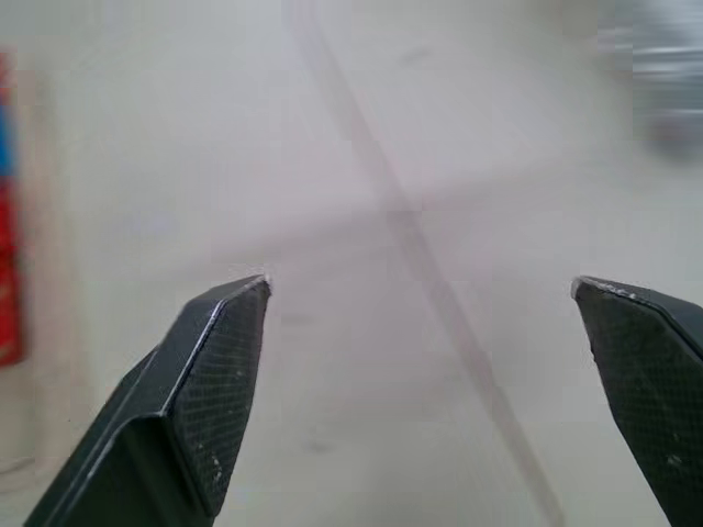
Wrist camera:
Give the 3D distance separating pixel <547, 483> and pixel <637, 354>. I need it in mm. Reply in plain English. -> The distance of pixel <547, 483> from pixel <637, 354> is about 89 millimetres.
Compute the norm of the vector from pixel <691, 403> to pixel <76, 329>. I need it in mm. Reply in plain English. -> Pixel <76, 329> lies at a distance from pixel <691, 403> of about 157 millimetres.
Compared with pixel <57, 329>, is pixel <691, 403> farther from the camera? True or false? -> false
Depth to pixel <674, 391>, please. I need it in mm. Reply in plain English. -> In camera coordinates, pixel <674, 391> has a depth of 68 millimetres.
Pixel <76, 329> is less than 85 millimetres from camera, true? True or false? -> false
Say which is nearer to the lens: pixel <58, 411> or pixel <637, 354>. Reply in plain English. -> Of pixel <637, 354> and pixel <58, 411>, the one nearer the lens is pixel <637, 354>.
